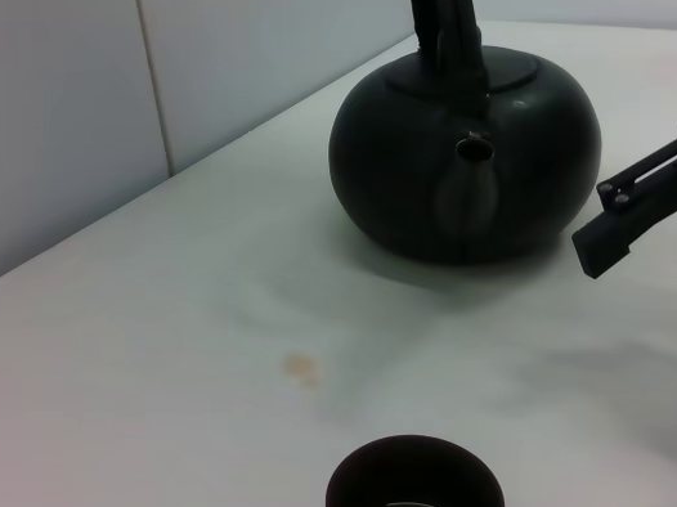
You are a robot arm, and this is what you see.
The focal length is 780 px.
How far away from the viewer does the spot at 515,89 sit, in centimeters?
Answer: Looks like 34.2 centimeters.
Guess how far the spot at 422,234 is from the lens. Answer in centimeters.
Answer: 36.3 centimeters, roughly.
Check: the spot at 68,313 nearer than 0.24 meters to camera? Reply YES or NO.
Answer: NO
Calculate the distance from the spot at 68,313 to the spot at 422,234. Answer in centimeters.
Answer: Just about 17.7 centimeters.
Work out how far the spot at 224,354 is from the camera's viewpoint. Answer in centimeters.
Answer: The camera is 34.3 centimeters from the spot at 224,354.
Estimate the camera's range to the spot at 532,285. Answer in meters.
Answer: 0.372 meters, roughly.
